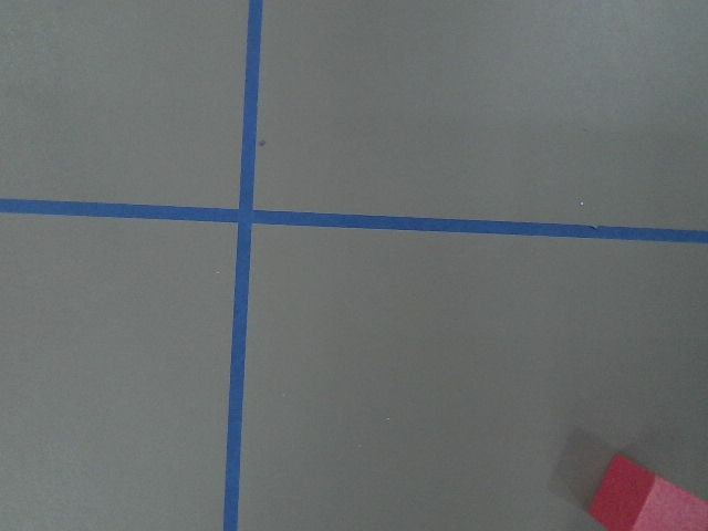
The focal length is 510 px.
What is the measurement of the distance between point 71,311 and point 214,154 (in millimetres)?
153

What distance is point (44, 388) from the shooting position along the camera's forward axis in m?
0.366

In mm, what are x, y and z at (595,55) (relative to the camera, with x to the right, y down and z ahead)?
(192, -168, 406)

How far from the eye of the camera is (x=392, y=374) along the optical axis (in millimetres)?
386

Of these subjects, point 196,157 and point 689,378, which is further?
point 689,378

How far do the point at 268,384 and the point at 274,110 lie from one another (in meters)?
0.204

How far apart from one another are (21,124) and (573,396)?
45.9cm

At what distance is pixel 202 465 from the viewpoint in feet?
1.226

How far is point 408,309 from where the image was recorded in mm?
388

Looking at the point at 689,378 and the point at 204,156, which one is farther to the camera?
the point at 689,378

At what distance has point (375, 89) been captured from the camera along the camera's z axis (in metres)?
0.391

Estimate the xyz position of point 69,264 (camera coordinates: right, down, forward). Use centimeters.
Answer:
(-20.5, -0.2, 37.0)

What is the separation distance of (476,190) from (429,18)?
13.8 cm

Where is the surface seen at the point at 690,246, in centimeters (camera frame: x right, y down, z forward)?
(26.8, -1.7, 40.8)

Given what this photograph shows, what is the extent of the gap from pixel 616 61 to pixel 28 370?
50.3 cm

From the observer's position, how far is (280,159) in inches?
15.12

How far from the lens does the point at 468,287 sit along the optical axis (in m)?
0.393

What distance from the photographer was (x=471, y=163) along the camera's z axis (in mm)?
396

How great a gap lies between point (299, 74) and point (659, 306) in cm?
33.3

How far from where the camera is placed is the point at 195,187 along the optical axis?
1.242 feet
